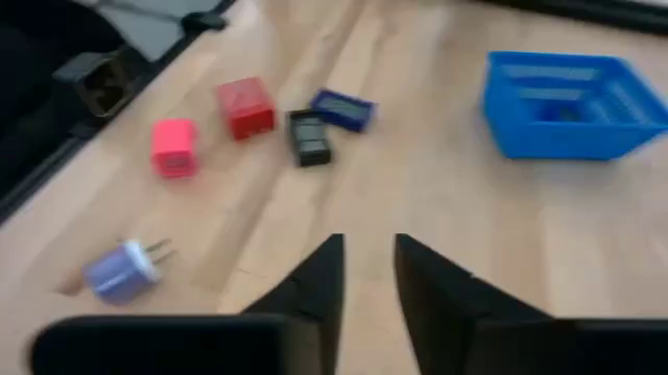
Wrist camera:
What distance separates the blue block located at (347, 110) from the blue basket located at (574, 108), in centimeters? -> 27.0
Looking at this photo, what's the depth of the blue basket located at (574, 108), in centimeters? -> 39.1
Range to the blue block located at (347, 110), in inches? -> 13.6
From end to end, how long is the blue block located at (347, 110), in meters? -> 0.064
